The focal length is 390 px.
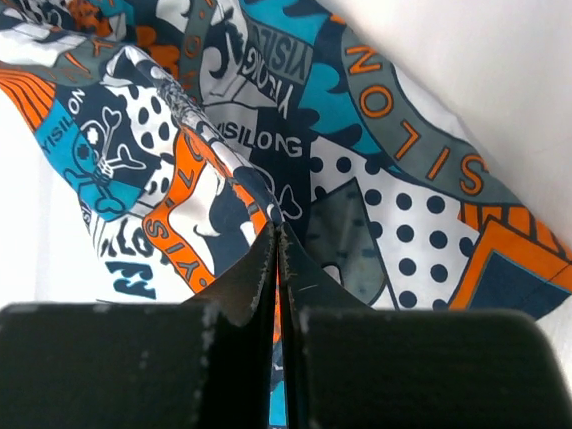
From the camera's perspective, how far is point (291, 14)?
0.706 ft

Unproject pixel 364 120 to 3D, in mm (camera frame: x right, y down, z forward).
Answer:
(42, -50, 212)

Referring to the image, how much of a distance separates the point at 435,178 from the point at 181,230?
151 millimetres

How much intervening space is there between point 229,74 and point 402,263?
152 millimetres

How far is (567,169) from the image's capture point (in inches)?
7.48

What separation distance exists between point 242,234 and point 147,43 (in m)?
0.15

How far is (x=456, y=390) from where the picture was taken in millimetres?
34

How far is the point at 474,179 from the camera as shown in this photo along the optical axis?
19.3cm

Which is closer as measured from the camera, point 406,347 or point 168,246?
point 406,347

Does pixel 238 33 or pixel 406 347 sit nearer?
pixel 406 347

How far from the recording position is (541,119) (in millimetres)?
194

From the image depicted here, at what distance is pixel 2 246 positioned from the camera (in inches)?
24.15

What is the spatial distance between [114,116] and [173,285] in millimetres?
117

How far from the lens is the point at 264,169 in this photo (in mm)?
240

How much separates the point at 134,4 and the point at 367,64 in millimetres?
175

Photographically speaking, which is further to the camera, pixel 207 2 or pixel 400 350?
pixel 207 2

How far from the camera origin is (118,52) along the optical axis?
0.22 meters

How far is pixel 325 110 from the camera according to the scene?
8.61 inches

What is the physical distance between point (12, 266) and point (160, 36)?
1.643ft

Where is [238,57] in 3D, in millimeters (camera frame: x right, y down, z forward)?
(-29, -96, 242)

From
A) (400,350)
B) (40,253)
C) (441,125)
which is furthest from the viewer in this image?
(40,253)

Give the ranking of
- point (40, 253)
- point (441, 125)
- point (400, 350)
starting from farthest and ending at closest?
point (40, 253)
point (441, 125)
point (400, 350)

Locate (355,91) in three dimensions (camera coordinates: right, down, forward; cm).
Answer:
(3.7, -6.5, 21.1)
